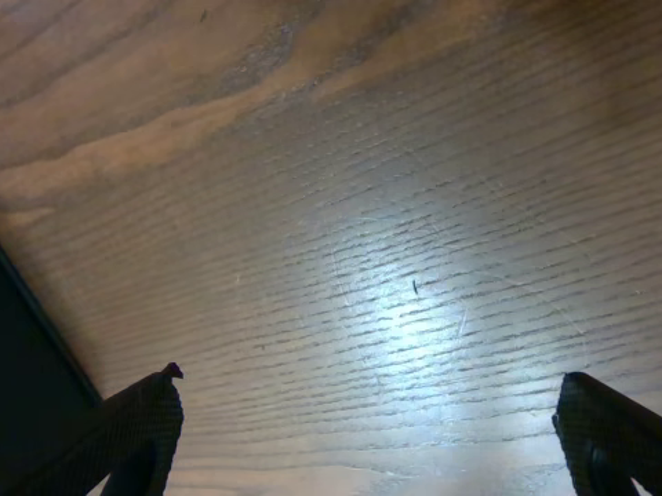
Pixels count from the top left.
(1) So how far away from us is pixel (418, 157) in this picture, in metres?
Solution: Approximately 0.159 metres.
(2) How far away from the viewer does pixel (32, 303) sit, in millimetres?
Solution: Approximately 243 millimetres.
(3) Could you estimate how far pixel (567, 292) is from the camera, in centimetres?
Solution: Approximately 16.1 centimetres.
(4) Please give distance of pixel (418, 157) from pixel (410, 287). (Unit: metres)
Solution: Approximately 0.053 metres.
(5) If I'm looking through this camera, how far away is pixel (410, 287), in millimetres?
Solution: Approximately 180 millimetres.
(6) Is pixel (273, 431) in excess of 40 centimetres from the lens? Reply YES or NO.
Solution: NO.
